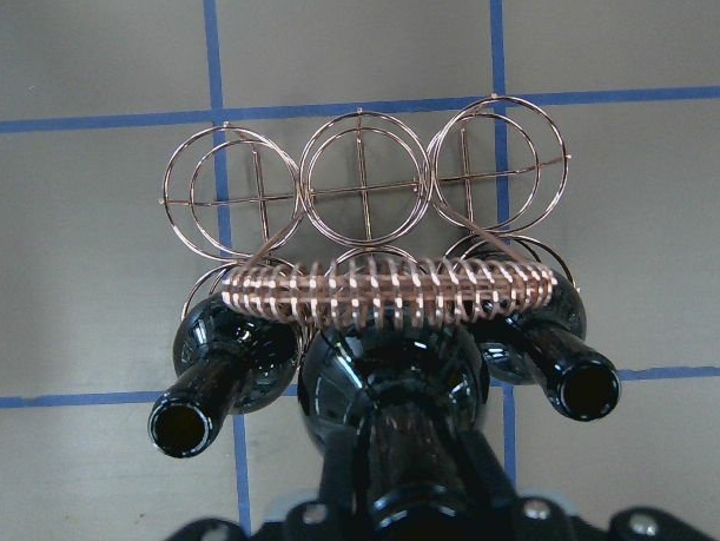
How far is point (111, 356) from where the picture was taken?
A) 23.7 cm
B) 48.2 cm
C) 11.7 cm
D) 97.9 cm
B
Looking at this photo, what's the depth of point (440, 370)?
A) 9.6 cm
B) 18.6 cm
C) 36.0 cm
B
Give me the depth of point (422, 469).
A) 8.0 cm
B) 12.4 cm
B
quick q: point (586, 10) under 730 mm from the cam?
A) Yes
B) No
A
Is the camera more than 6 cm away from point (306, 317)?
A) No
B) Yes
B
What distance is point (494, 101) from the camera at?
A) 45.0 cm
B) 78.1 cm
A
